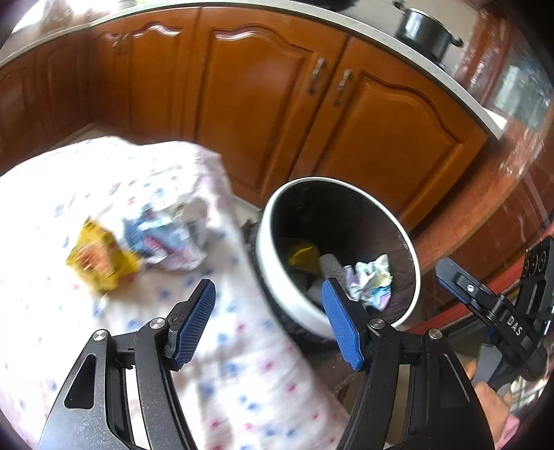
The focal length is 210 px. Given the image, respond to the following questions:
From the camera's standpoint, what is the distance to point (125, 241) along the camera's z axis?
14.4cm

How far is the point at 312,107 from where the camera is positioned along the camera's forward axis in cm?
50.4

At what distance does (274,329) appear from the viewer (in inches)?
6.28

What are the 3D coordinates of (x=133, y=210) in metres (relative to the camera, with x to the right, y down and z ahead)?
(-0.138, -0.017, 0.190)

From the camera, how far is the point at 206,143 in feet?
2.428

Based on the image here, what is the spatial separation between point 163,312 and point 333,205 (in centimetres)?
25.4

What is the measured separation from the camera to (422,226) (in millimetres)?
620

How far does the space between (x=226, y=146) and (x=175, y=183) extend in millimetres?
541

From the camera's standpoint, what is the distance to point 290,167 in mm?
665

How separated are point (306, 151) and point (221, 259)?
1.702 feet

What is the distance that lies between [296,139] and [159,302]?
573 mm

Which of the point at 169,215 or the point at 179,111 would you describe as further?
the point at 179,111

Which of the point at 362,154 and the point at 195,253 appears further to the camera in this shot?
the point at 362,154

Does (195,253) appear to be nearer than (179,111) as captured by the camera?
Yes

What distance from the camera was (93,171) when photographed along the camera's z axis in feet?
0.673

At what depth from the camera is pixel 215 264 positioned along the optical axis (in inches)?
7.07

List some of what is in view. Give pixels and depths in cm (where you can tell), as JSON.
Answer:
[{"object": "dark pot", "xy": [426, 29]}, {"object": "yellow-green wrapper", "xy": [303, 254], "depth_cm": 24.7}, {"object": "crumpled paper wad", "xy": [370, 280], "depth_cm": 23.7}, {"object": "flowered cloth", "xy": [103, 193], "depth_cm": 19.0}, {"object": "yellow snack packet", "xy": [100, 260], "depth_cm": 11.6}, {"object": "crumpled blue-and-white wrapper", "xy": [170, 238], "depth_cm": 15.1}]

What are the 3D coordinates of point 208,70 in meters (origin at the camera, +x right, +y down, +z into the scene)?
(-0.186, -0.502, 0.530)
